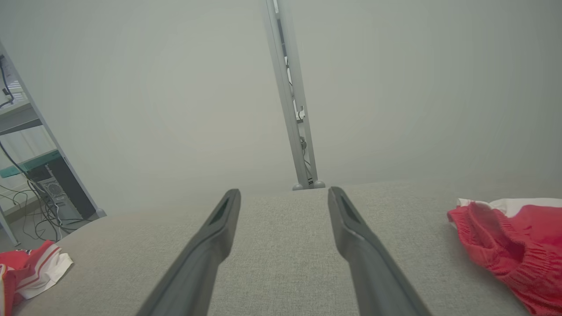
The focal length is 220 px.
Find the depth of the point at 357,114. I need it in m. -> 0.640 meters from the camera.
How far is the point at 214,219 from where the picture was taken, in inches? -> 3.3 inches from the camera.
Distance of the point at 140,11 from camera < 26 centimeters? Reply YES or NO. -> NO.
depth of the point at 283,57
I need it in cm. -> 62.8 centimeters from the camera.
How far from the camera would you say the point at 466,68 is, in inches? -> It's 21.6 inches away.
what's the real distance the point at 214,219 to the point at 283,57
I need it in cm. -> My estimate is 62.3 centimeters.
